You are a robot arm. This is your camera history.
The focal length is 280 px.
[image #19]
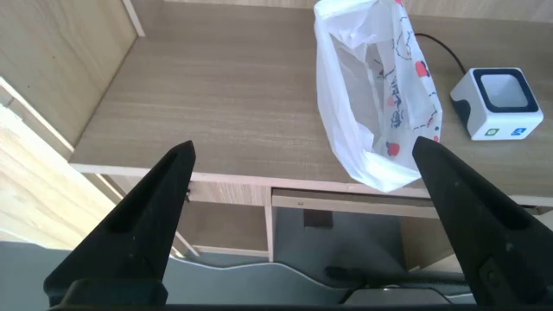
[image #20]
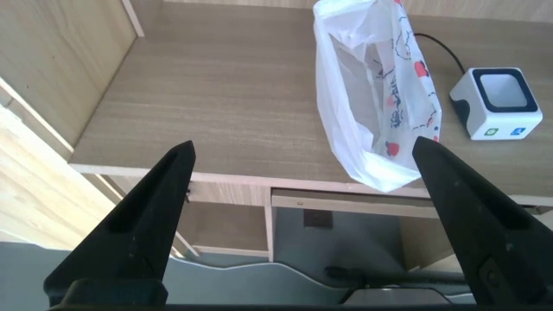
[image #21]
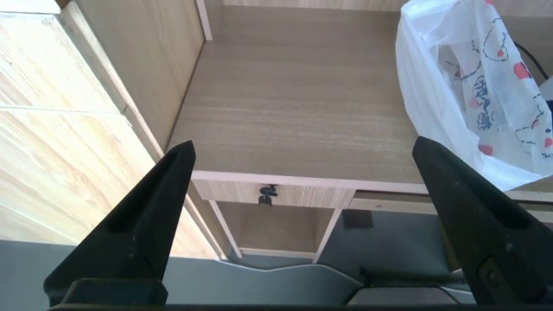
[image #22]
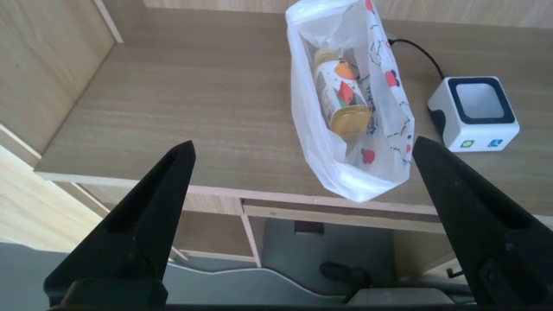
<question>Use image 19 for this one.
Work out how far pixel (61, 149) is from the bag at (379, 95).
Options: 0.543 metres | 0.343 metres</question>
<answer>0.543 metres</answer>
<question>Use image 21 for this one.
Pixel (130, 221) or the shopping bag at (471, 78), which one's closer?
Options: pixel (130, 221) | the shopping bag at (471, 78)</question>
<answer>pixel (130, 221)</answer>
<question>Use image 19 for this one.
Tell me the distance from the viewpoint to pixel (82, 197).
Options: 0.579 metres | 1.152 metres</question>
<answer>0.579 metres</answer>
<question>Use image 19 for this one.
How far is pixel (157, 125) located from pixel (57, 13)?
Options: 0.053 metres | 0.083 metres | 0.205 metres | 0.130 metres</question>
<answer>0.205 metres</answer>
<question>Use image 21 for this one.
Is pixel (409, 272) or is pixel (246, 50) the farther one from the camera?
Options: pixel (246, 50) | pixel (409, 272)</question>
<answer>pixel (409, 272)</answer>
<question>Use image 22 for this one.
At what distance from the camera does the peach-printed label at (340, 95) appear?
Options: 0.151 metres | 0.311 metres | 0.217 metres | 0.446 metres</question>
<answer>0.446 metres</answer>
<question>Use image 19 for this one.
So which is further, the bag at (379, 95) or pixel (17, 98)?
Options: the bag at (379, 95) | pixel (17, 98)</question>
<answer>the bag at (379, 95)</answer>
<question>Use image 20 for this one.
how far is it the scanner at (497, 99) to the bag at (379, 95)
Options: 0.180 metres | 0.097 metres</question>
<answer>0.180 metres</answer>
